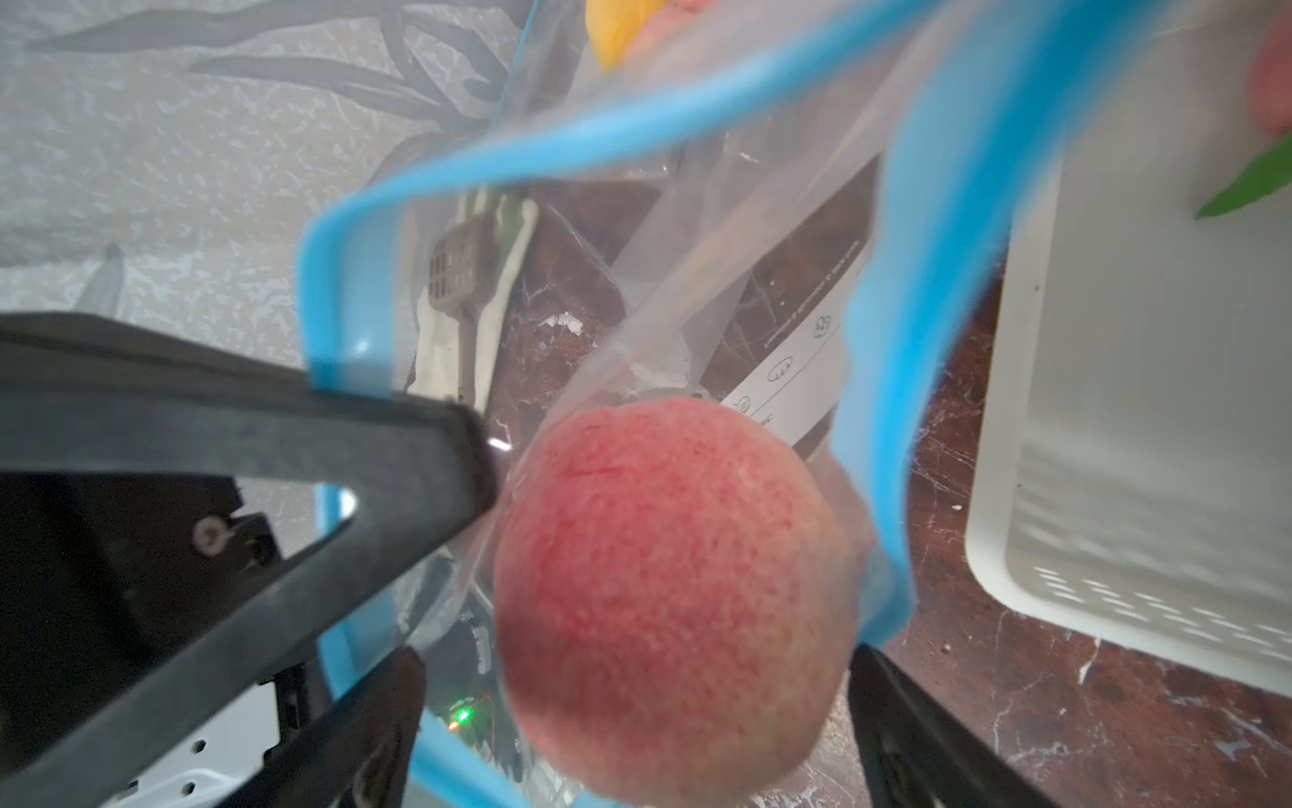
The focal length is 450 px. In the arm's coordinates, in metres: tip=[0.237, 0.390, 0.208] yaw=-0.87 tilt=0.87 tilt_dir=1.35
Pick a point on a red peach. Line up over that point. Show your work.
Red peach: at (671, 600)
Going straight down, the gripper lands at: (634, 666)
Offset right in the image ≈ 0.016 m
Offset up in the image ≈ 0.016 m
Image right, in the arm's axes = (cos(yaw), sin(yaw)) = (cos(-0.87), sin(-0.87)) = (0.645, -0.764)
Image up, in the arm's axes = (-sin(yaw), cos(yaw)) = (0.764, 0.645)
Move = offset right × image right + offset up × image up = 0.016 × (0.645, -0.764) + 0.016 × (0.764, 0.645) = (0.023, -0.002) m
Goal = tip + move = (0.237, 0.390) + (0.023, -0.002) = (0.260, 0.388) m
Length of the move = √(0.023² + (-0.002)²) = 0.023 m
Lined up before the move (within 0.02 m)? 0.023 ≥ 0.02, so no
